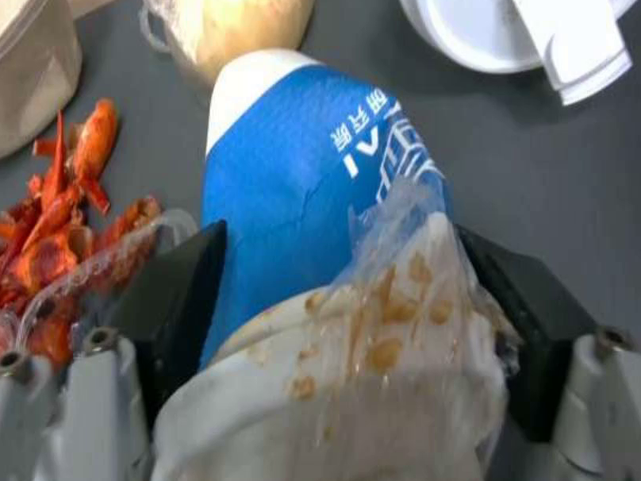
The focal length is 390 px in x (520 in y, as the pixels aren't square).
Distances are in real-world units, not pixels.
point-to-point distance point (262, 186)–point (151, 285) ... 1.6 inches
true distance point (35, 330) to point (429, 88) ... 8.2 inches
point (35, 330) distance to camera ... 7.2 inches
